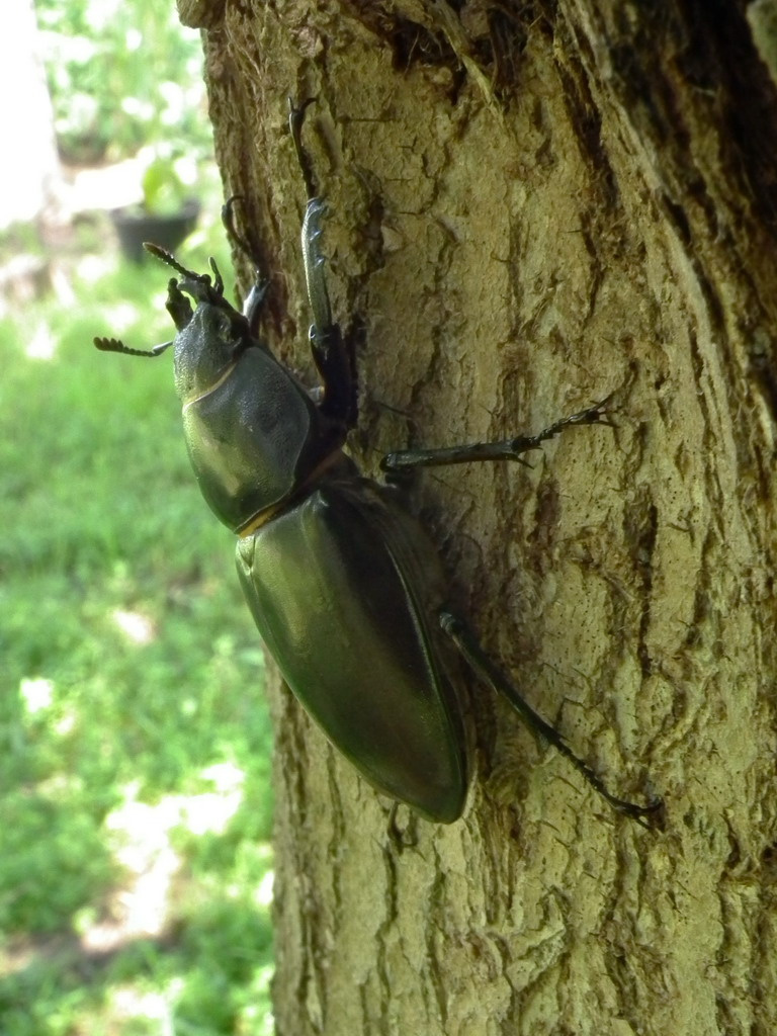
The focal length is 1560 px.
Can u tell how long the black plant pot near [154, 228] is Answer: around 0.8 ft
